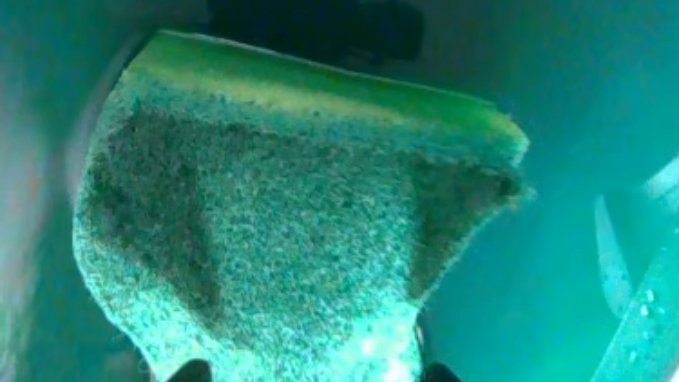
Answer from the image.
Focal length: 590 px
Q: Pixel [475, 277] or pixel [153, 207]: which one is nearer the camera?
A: pixel [153, 207]
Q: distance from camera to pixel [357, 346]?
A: 10.3 cm
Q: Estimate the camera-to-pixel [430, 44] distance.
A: 10.7 cm
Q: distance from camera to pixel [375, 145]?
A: 9.1 cm
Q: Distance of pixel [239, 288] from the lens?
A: 9.7 cm
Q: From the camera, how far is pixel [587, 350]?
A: 14.4 cm
